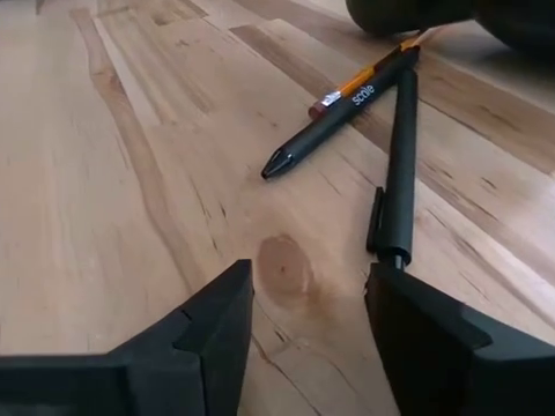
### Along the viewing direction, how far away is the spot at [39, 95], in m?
0.218 m.

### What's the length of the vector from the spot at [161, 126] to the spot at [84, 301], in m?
0.099 m.

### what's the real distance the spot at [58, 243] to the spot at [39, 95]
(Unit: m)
0.132 m.

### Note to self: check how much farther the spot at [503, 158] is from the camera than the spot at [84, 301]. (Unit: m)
0.038 m.

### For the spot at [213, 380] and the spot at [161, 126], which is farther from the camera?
The spot at [161, 126].

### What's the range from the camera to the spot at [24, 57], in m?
0.263 m.

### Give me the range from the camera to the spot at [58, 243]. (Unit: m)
0.131 m.

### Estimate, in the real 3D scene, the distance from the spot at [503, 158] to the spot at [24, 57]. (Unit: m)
0.305 m.

